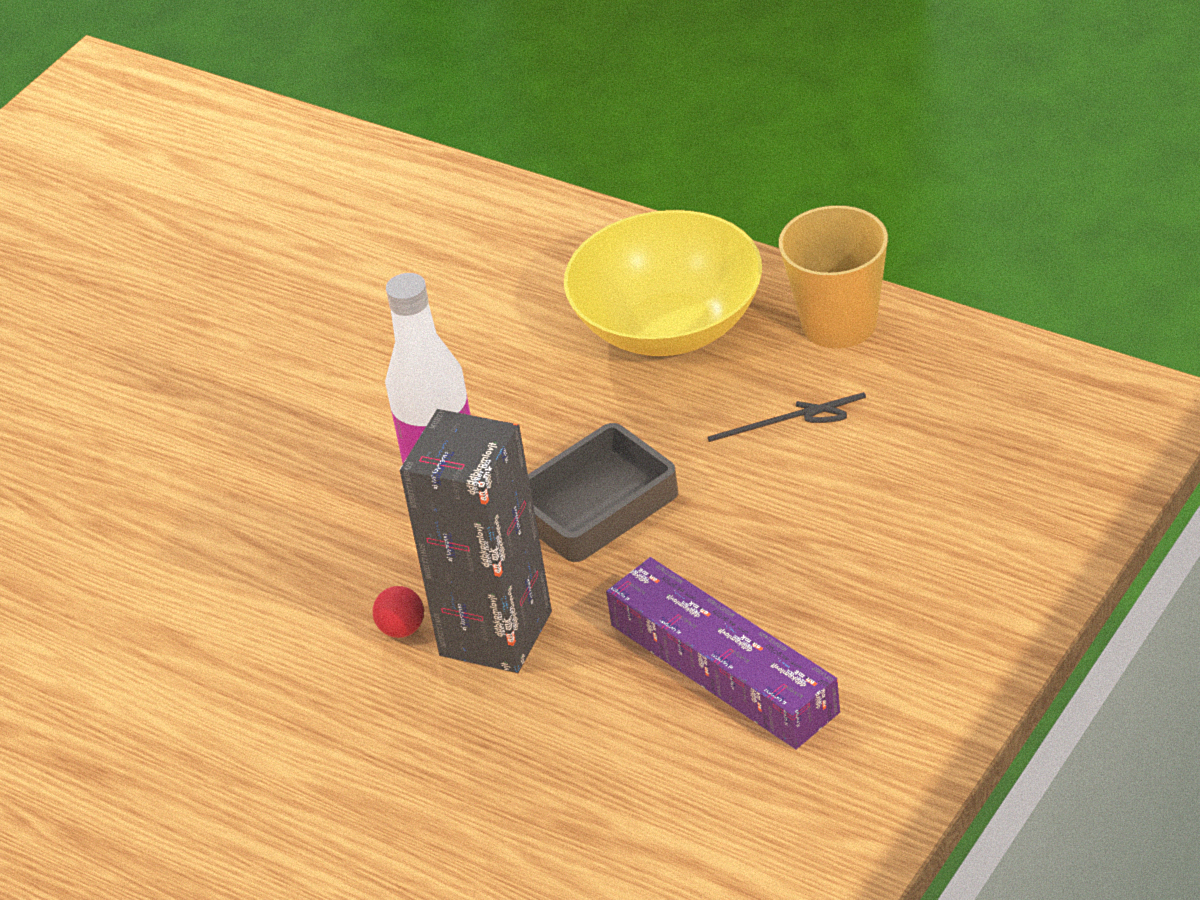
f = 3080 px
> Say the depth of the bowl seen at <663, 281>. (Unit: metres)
About 2.63 m.
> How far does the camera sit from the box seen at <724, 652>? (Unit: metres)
About 2.27 m.
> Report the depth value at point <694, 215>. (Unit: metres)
About 2.62 m.
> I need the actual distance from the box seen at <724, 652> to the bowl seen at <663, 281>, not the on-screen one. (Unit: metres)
About 0.47 m.
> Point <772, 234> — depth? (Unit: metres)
About 3.70 m.
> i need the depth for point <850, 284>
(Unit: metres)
About 2.50 m.
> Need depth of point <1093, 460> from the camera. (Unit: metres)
About 2.43 m.
